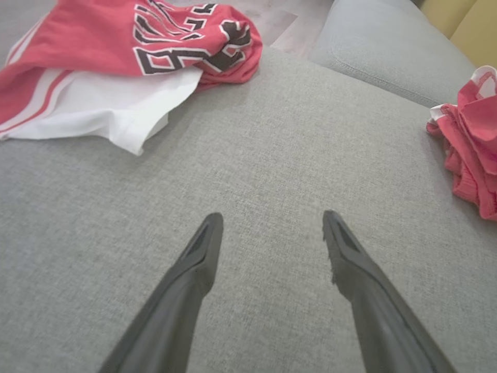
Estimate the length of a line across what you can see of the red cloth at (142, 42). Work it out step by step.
Actual span ≈ 19.2 cm
Endpoints: (2, 69), (251, 22)
Apparent span = √((251 − 2)² + (69 − 22)²) = 253 px
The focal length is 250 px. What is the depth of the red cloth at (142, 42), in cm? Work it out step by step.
Distance = focal length × actual span ÷ apparent span = 250 × 19.2 ÷ 253 = 19.0 cm
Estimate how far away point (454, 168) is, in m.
0.237
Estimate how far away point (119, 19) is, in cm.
18.9
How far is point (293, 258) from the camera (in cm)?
15.7
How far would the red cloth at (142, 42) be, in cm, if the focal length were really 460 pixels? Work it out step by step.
Distance = focal length × actual span ÷ apparent span = 460 × 19.2 ÷ 253 = 34.9 cm
